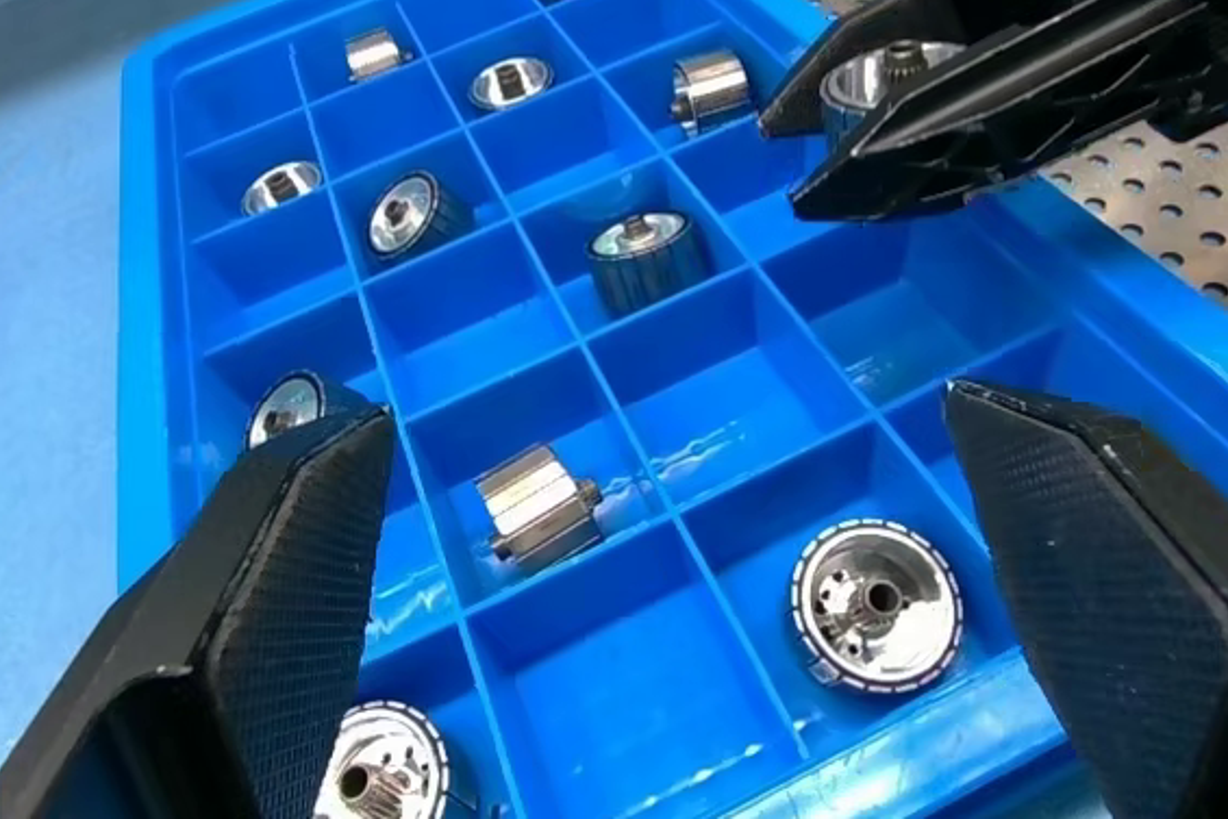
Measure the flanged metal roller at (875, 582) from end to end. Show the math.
Actual span: about 3.6 cm
Edges: (875, 520), (875, 691)
Span in the image = 691 - 520 = 171 px
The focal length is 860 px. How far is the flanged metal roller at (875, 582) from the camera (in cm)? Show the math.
Depth = focal length * actual span / span in the image = 860 * 3.6 / 171 = 18.1 cm
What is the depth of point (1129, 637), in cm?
7.2
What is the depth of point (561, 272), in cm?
27.9
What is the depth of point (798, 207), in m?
0.18
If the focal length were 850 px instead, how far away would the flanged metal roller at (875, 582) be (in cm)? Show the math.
Depth = focal length * actual span / span in the image = 850 * 3.6 / 171 = 17.9 cm
